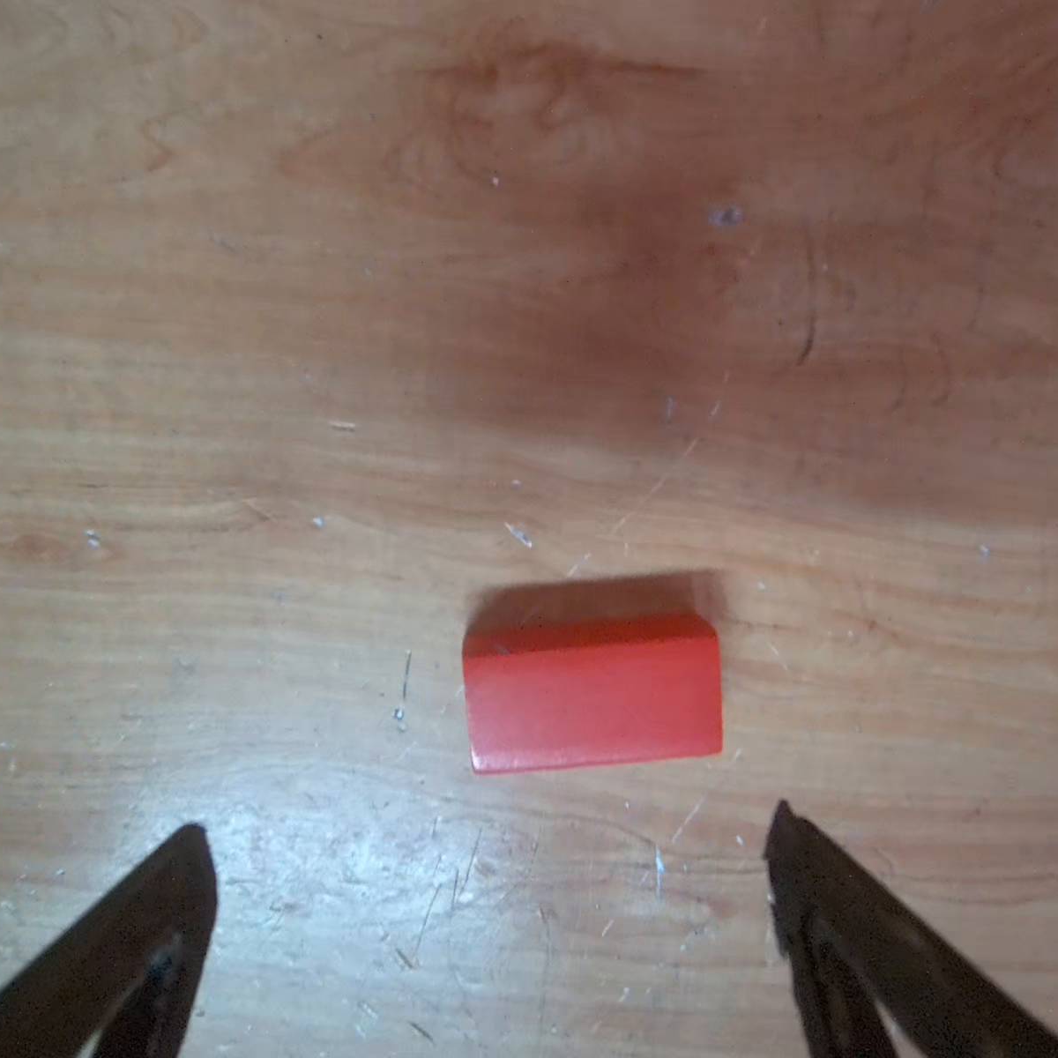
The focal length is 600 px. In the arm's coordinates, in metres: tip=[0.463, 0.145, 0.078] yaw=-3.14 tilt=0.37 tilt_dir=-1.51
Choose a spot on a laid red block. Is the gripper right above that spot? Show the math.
Laid red block: at (607, 692)
Spot straight below the gripper: (503, 721)
Gap right in the image ≈ 0.026 m
Gap up in the image ≈ 0.008 m
Image right, in the arm's axes = (cos(yaw), sin(yaw)) = (cos(-3.14), sin(-3.14)) = (-1.000, -0.002)
Image up, in the arm's axes = (-sin(yaw), cos(yaw)) = (0.002, -1.000)
Move = gap right * image right + gap up * image up = 0.026 * (-1.000, -0.002) + 0.008 * (0.002, -1.000) = (-0.026, -0.008) m
Goal = tip + move = (0.463, 0.145) + (-0.026, -0.008) = (0.437, 0.137) m
Length of the move = sqrt((-0.026)^2 + (-0.008)^2) = 0.027 m
Lined up (within 0.02 m)? 0.027 >= 0.02, so no
